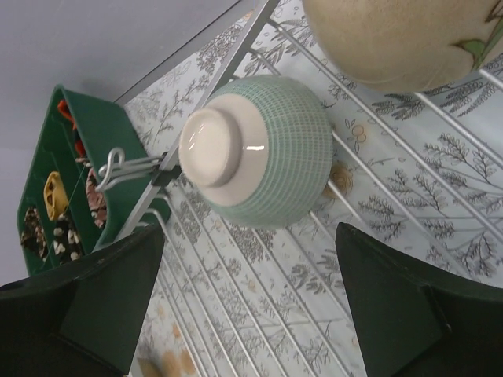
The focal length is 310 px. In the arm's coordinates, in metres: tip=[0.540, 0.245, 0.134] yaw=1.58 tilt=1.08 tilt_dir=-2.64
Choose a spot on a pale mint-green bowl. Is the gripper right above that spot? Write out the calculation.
Pale mint-green bowl: at (267, 150)
Where the gripper would land: (349, 219)
Offset right in the image ≈ -0.009 m
Offset up in the image ≈ 0.043 m
Image right, in the arm's axes = (cos(yaw), sin(yaw)) = (cos(1.58), sin(1.58)) = (-0.009, 1.000)
Image up, in the arm's axes = (-sin(yaw), cos(yaw)) = (-1.000, -0.009)
Move = offset right × image right + offset up × image up = -0.009 × (-0.009, 1.000) + 0.043 × (-1.000, -0.009) = (-0.043, -0.009) m
Goal = tip + move = (0.540, 0.245) + (-0.043, -0.009) = (0.497, 0.236) m
Distance to move = √((-0.043)² + (-0.009)²) = 0.044 m
Lined up (within 0.02 m)? 0.044 ≥ 0.02, so no
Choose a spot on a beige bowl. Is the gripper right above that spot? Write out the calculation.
Beige bowl: at (409, 35)
Where the gripper would land: (349, 219)
Offset right in the image ≈ 0.069 m
Offset up in the image ≈ 0.078 m
Image right, in the arm's axes = (cos(yaw), sin(yaw)) = (cos(1.58), sin(1.58)) = (-0.009, 1.000)
Image up, in the arm's axes = (-sin(yaw), cos(yaw)) = (-1.000, -0.009)
Move = offset right × image right + offset up × image up = 0.069 × (-0.009, 1.000) + 0.078 × (-1.000, -0.009) = (-0.079, 0.068) m
Goal = tip + move = (0.540, 0.245) + (-0.079, 0.068) = (0.461, 0.313) m
Distance to move = √((-0.079)² + 0.068²) = 0.104 m
Lined up (within 0.02 m)? 0.104 ≥ 0.02, so no
